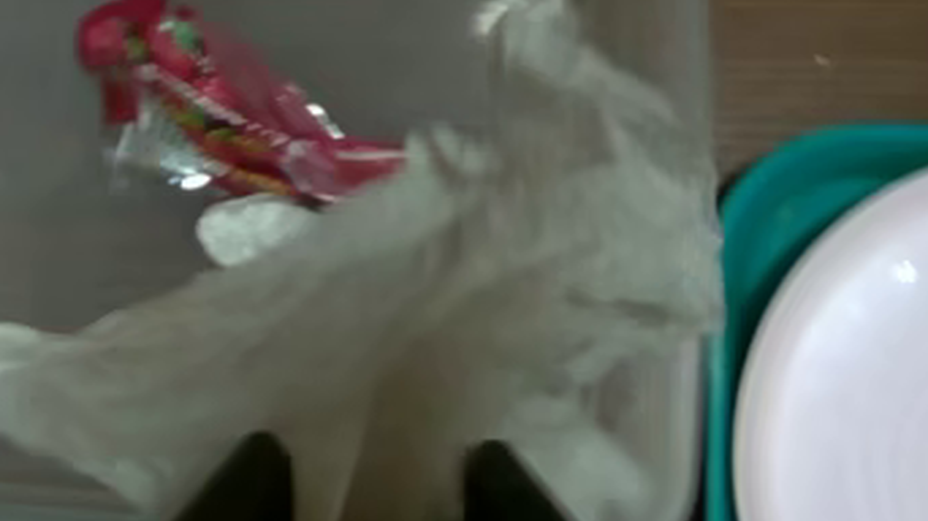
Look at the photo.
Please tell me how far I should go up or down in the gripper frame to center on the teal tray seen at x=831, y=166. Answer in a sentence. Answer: Shift 4.6 cm down.
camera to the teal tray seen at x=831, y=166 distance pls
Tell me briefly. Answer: Somewhere near 26.8 cm.
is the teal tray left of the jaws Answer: No.
